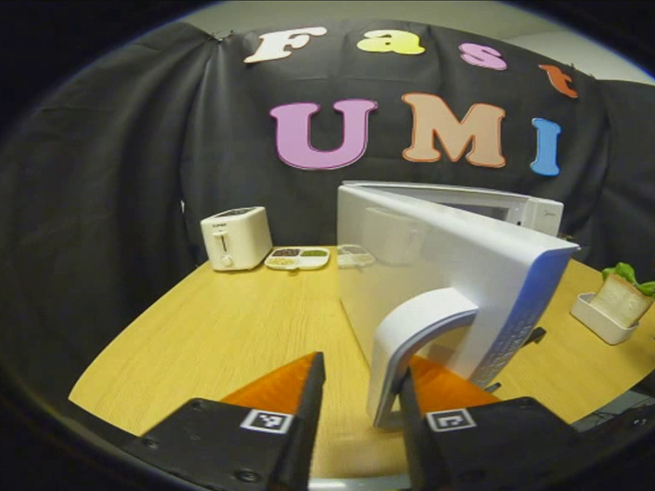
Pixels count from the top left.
Question: The spot at pixel [488, 127] or the door handle seen at [409, 345]: which one is nearer the camera? Format: JSON
Answer: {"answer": "door handle seen at [409, 345]"}

Question: How much distance lies between the door handle seen at [409, 345] and the toaster seen at [236, 237], point to point? Give it in millimeters. Roughly is fine. Format: JSON
Answer: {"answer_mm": 520}

Question: Which one is deeper in the image, the toaster seen at [236, 237] or the spot at pixel [209, 168]? Format: JSON
Answer: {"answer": "spot at pixel [209, 168]"}

Question: Distance of the spot at pixel [368, 195] relative to the spot at pixel [488, 127]? Give it in millimeters. Roughly is fine. Format: JSON
Answer: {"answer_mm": 698}

Question: Could you tell me how far apart the spot at pixel [347, 67] and the spot at pixel [209, 168] really are? Give it in millimeters. Roughly is fine. Format: JSON
Answer: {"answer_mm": 530}

Question: The spot at pixel [279, 190] is it farther from camera than the spot at pixel [368, 195]? Format: JSON
Answer: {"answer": true}

